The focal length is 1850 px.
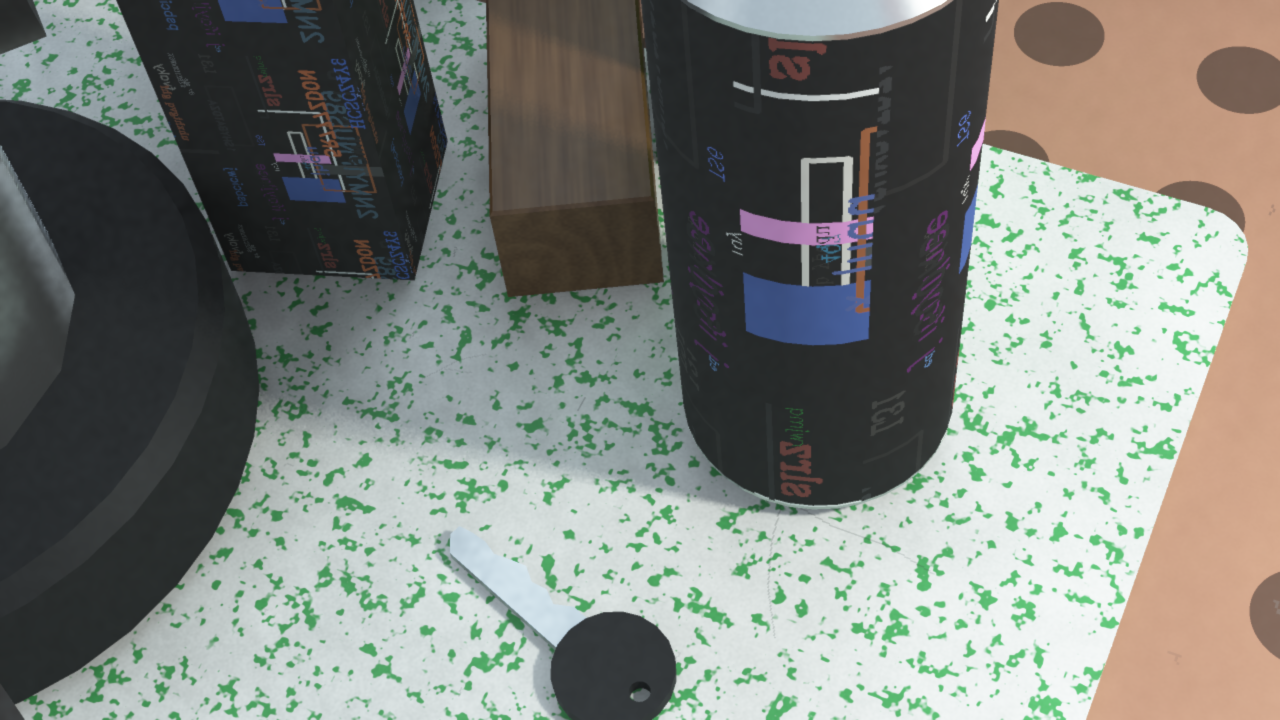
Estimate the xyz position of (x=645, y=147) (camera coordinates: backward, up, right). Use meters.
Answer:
(-0.373, 0.043, 0.001)

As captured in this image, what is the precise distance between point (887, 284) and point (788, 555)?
0.07 metres

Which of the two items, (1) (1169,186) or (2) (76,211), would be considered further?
(1) (1169,186)

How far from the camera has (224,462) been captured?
0.35 meters

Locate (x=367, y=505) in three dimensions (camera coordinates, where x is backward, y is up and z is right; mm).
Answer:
(-363, -29, -54)

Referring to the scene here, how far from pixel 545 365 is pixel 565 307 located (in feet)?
0.05

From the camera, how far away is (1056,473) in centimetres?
35.5

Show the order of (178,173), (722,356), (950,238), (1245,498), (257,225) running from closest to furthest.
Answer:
(950,238), (722,356), (1245,498), (257,225), (178,173)

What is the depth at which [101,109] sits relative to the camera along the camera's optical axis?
430 millimetres

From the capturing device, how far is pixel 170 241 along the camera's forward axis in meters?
0.36

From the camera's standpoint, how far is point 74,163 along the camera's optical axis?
373mm

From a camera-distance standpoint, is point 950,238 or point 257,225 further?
point 257,225

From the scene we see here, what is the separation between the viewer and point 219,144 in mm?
363

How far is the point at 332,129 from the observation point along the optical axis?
1.164 feet

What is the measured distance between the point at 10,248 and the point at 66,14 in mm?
144

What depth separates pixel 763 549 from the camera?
0.35m

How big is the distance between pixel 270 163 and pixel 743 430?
0.11 meters
